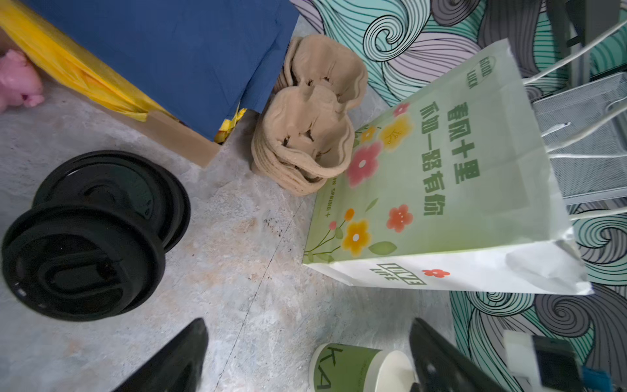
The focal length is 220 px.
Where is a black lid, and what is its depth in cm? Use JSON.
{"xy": [83, 259], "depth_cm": 14.0}
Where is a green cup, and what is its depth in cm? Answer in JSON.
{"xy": [345, 368], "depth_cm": 25.2}
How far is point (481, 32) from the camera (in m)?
0.52
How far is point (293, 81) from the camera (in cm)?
29.3
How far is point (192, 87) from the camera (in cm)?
21.6
